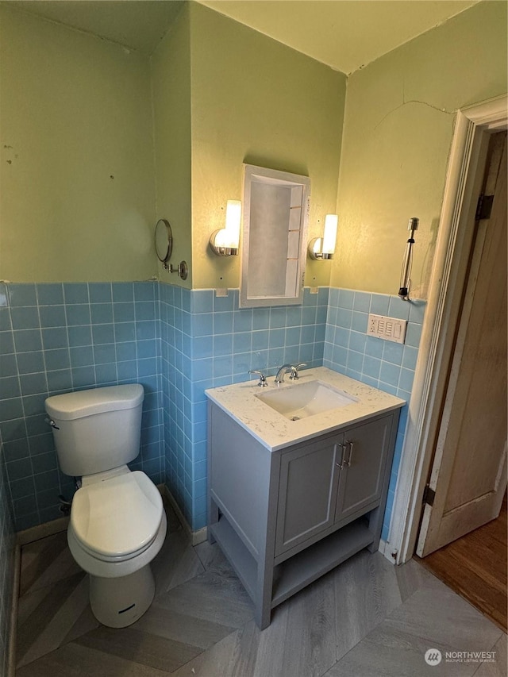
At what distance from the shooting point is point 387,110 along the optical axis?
4.76 ft

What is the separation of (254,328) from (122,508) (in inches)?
39.5

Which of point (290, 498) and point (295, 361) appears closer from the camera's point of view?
point (290, 498)

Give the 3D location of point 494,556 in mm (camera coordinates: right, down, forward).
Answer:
(1303, 1181, 1702)

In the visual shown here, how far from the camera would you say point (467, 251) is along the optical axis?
131 cm

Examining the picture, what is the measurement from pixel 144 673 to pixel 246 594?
1.56 feet

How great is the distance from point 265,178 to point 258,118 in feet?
0.82

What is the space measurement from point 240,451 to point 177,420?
0.55 metres

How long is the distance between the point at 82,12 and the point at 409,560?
294 centimetres

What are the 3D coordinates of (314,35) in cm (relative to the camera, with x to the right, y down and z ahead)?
(26, -130, 135)

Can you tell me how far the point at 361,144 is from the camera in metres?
1.59

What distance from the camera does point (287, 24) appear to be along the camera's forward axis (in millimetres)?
1289

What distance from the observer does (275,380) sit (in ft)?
5.51

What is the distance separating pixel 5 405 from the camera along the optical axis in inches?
58.5

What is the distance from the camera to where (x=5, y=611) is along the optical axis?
1.20 meters

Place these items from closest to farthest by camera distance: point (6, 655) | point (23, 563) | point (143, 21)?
point (6, 655)
point (143, 21)
point (23, 563)

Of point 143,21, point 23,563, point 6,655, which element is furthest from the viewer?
point 23,563

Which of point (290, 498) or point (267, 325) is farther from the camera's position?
point (267, 325)

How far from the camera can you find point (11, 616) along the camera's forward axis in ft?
4.23

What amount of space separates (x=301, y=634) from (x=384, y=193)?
1.98 meters

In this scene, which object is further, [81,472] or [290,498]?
[81,472]

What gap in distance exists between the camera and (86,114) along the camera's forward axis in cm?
146

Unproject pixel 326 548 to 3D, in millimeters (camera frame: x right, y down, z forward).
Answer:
(363, 1047, 1572)
